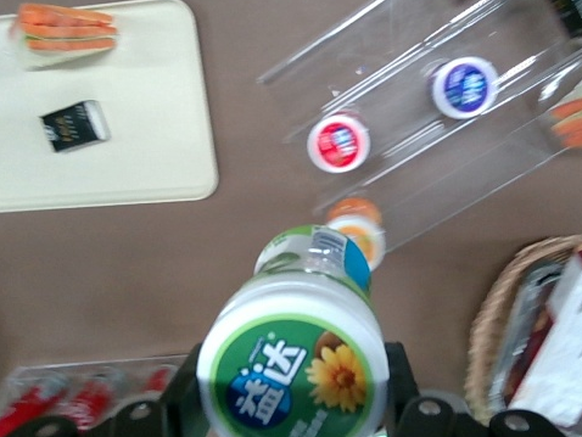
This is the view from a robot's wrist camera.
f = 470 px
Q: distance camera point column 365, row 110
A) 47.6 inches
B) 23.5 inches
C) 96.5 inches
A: B) 23.5 inches
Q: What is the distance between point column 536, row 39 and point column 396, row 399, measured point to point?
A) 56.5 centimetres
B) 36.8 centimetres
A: A) 56.5 centimetres
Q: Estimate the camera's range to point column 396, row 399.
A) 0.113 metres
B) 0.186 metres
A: A) 0.113 metres
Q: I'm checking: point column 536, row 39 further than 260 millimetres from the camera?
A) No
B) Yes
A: B) Yes
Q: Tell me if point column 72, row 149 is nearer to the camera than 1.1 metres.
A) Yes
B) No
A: A) Yes
